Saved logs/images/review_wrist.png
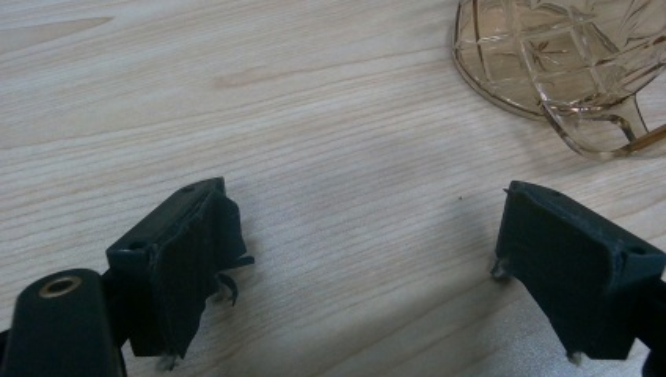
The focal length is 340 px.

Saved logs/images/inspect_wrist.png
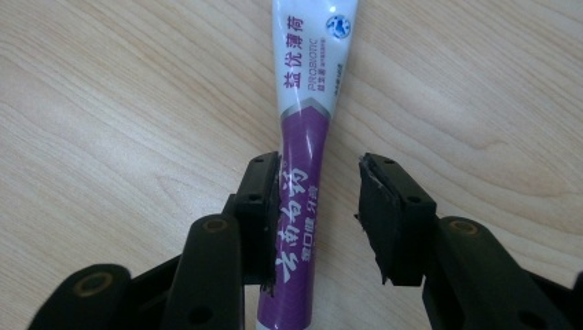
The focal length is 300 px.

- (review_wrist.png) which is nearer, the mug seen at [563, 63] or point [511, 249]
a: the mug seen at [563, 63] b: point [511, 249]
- b: point [511, 249]
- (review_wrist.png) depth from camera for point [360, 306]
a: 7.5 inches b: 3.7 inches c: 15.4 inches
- b: 3.7 inches
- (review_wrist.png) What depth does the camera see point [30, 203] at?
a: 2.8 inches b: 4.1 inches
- b: 4.1 inches
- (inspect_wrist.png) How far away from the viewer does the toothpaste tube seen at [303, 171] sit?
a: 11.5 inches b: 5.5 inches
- b: 5.5 inches
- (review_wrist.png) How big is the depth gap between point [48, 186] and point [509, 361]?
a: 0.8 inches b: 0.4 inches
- a: 0.8 inches
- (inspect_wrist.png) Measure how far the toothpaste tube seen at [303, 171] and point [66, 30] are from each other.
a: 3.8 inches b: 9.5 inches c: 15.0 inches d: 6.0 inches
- d: 6.0 inches
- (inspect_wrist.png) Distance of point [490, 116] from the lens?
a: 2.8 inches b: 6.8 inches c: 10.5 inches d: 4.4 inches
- b: 6.8 inches
